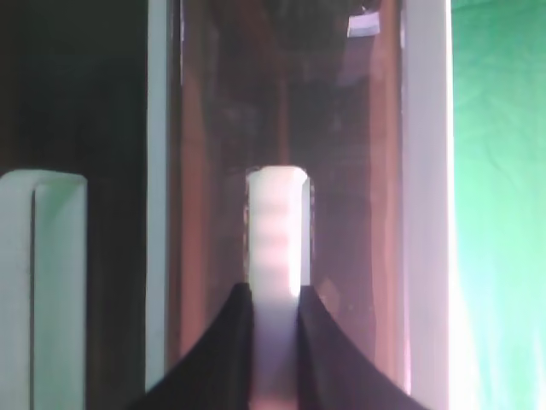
<question>What is the depth value of point column 523, row 337? A rough figure will do.</question>
<answer>It's about 34 centimeters away.</answer>
<question>How much farther away does point column 471, row 50 sit than point column 200, row 384? A rough figure will do.</question>
<answer>Approximately 29 centimeters.</answer>
<question>Please compute the straight-line distance between point column 277, row 295 and point column 531, row 325. A rough figure will do.</question>
<answer>Estimated: 33 centimeters.</answer>
<question>How far does point column 523, row 337 sit from point column 275, row 347? A rough figure will do.</question>
<answer>Roughly 33 centimeters.</answer>
<question>Depth of point column 531, row 325 minus depth of point column 275, row 347? A rough figure will do.</question>
<answer>Depth difference is 24 centimeters.</answer>
<question>Tell me how much more distant point column 494, row 223 is than point column 277, row 295. A rough figure will do.</question>
<answer>Roughly 25 centimeters farther from the camera.</answer>
